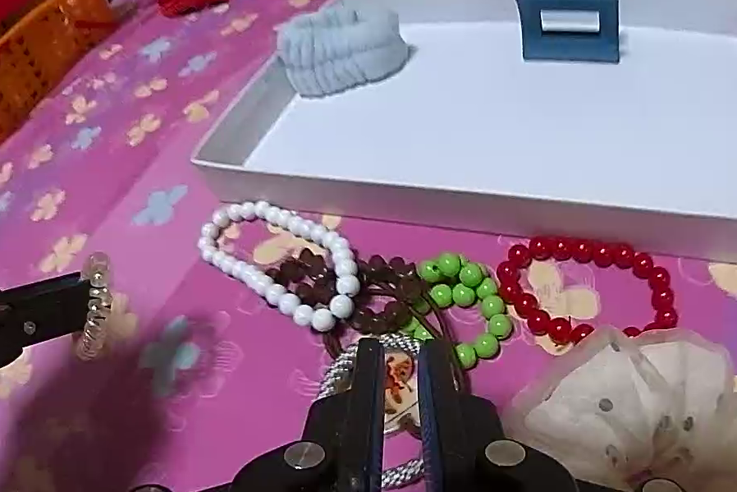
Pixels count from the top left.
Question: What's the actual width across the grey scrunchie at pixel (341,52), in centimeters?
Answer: 8.4 centimeters

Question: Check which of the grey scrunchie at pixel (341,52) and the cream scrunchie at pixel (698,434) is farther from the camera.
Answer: the grey scrunchie

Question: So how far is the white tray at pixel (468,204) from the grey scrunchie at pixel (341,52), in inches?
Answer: 6.4 inches

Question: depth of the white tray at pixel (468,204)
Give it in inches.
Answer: 8.3 inches

